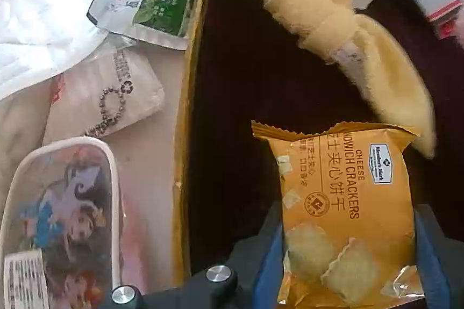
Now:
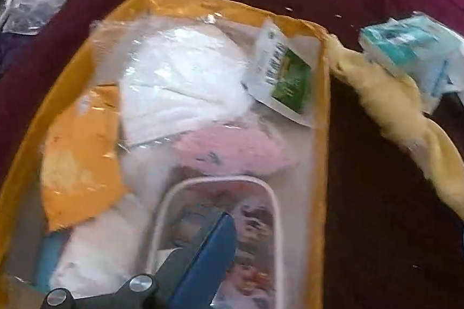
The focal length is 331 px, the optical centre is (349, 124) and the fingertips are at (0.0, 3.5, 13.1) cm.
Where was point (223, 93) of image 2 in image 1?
[68, 32]
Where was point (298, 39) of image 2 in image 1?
out of view
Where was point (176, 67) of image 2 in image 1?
[20, 14]
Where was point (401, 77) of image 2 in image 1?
out of view
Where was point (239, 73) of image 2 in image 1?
[90, 3]
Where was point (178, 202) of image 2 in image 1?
[23, 186]
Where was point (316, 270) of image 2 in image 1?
[176, 271]
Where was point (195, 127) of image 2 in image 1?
[31, 82]
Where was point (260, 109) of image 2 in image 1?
[119, 42]
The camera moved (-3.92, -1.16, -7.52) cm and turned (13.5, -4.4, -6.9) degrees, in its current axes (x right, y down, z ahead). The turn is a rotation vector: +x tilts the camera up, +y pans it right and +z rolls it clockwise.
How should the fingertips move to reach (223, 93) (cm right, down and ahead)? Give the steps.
In image 1: (68, 32)
Lens distortion: too large to triangulate
Depth by eye ≈ 20.9 cm
Right of the camera ≈ -8.4 cm
Down from the camera ≈ -2.1 cm
From the fingertips = (right, down, depth) - fingertips = (-8.4, -2.1, 20.9) - (0.0, 3.5, 13.1) = (-8.4, -5.6, 7.8) cm
Would closing now pinch that exact spot? no
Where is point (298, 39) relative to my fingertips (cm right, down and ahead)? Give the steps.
In image 1: out of view, so can't triangulate
Depth by eye ≈ 29.0 cm
Right of the camera ≈ -4.6 cm
Down from the camera ≈ -7.7 cm
From the fingertips = (right, down, depth) - fingertips = (-4.6, -7.7, 29.0) - (0.0, 3.5, 13.1) = (-4.6, -11.2, 15.9) cm
Would closing now pinch that exact spot? no
